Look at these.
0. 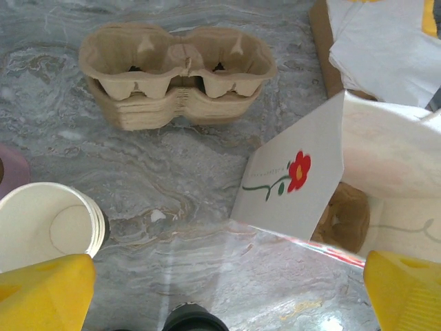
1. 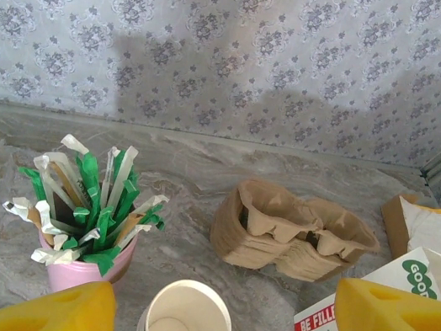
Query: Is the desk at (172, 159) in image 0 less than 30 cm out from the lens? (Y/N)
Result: N.
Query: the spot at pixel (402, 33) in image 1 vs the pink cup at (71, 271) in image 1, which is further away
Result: spot at pixel (402, 33) in image 1
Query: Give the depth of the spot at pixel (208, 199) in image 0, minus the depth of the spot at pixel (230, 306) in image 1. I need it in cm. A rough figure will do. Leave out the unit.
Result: -8
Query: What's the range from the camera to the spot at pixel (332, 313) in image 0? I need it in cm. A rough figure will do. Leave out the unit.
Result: 43
